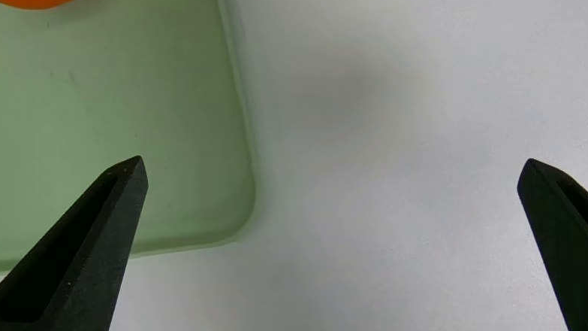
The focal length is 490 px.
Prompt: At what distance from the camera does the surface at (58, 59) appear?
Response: About 30.1cm.

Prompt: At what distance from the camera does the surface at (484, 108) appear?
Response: About 25.4cm.

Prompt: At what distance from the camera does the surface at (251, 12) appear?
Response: About 27.4cm.

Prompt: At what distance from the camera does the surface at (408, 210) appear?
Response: About 26.9cm.

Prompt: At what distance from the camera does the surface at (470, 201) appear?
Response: About 26.1cm.

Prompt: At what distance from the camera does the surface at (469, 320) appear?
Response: About 26.9cm.

